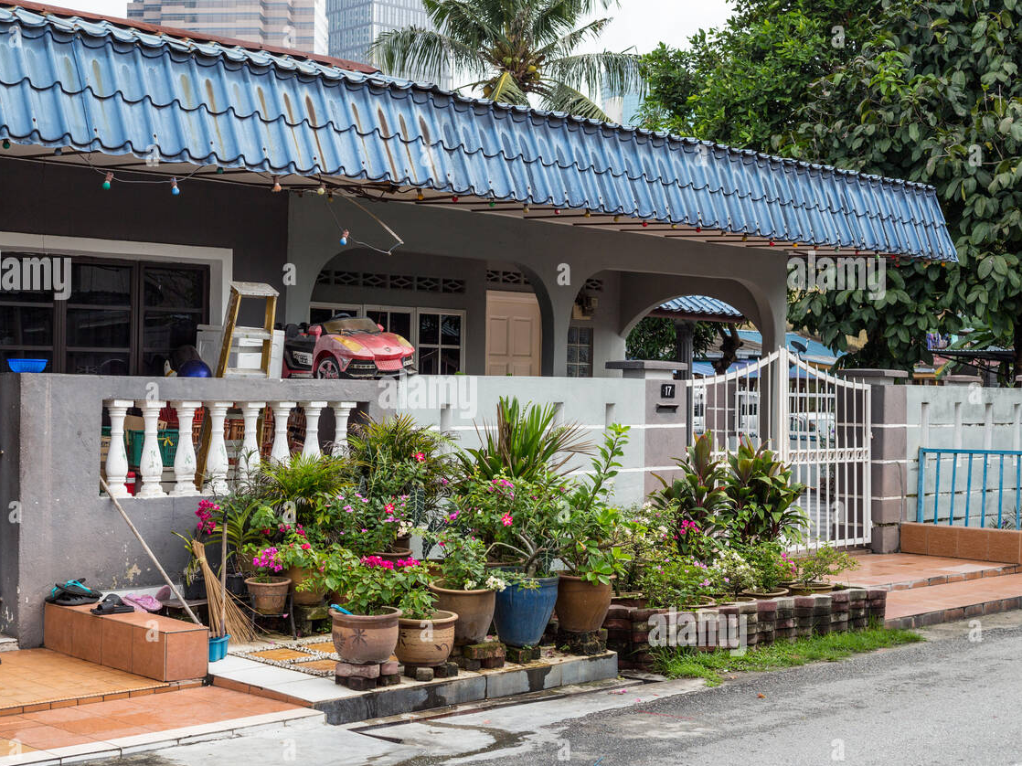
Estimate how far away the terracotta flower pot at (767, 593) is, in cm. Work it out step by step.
Endpoints: (740, 594), (790, 592)
Actual span: about 39.0 cm
Apparent span = sqrt((790 - 740)^2 + (594 - 592)^2) = 50 px
Focal length: about 1310 px
Distance from the camera = focal length * actual span / apparent span = 1310 * 39.0 / 50 = 1021.8 cm
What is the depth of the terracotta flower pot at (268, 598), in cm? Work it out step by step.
Endpoints: (244, 581), (291, 581)
Actual span: about 31.3 cm
Apparent span = 291 - 244 = 47 px
Distance from the camera = focal length * actual span / apparent span = 1310 * 31.3 / 47 = 872.4 cm
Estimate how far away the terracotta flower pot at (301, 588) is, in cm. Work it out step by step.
Endpoints: (288, 568), (321, 603)
Actual span: about 33.0 cm
Apparent span = sqrt((321 - 288)^2 + (603 - 568)^2) = 48 px
Distance from the camera = focal length * actual span / apparent span = 1310 * 33.0 / 48 = 900.6 cm
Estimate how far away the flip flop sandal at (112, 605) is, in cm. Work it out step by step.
Endpoints: (91, 611), (134, 607)
Actual span: about 27.3 cm
Apparent span = sqrt((134 - 91)^2 + (611 - 607)^2) = 43 px
Distance from the camera = focal length * actual span / apparent span = 1310 * 27.3 / 43 = 831.7 cm
